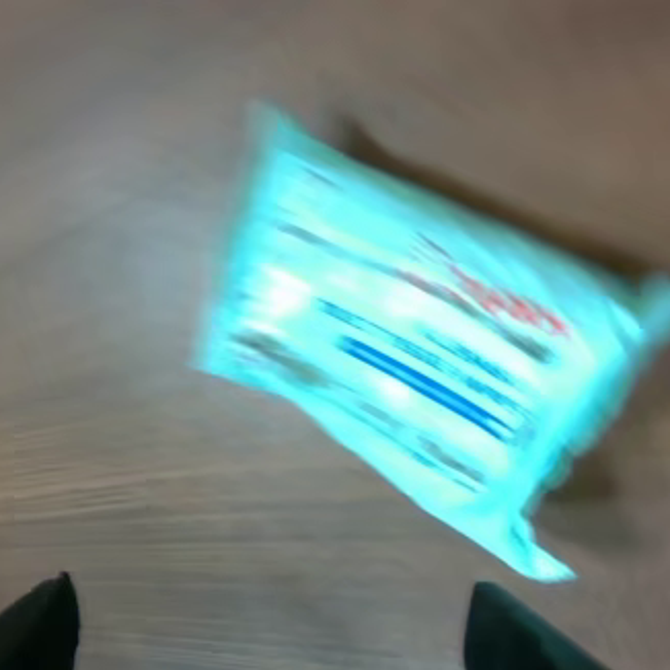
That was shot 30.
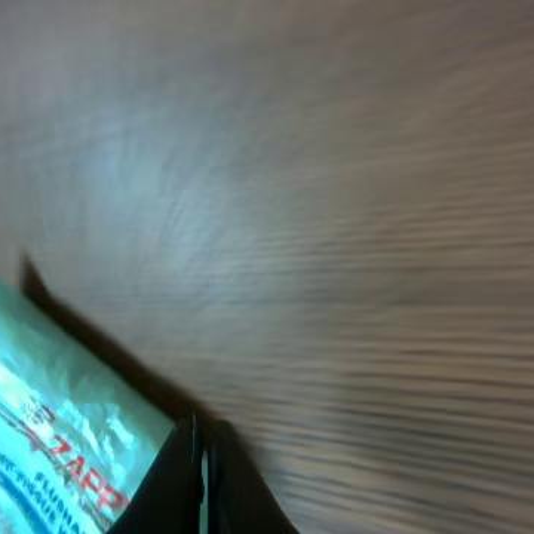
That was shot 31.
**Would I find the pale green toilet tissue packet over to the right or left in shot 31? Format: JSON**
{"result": "left"}

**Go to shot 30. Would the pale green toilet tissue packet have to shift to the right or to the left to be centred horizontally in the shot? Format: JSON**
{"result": "left"}

